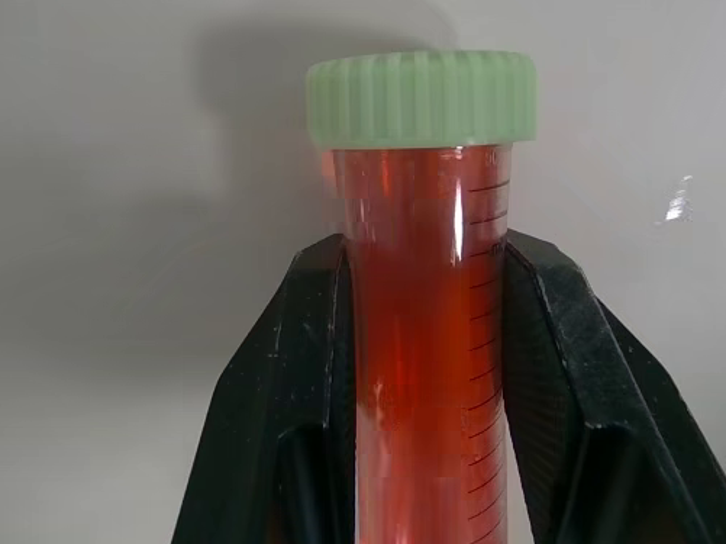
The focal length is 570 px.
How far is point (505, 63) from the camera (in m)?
0.08
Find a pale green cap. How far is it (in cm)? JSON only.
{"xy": [422, 100], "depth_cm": 7.5}
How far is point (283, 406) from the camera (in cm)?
6.1
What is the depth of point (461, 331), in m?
0.08
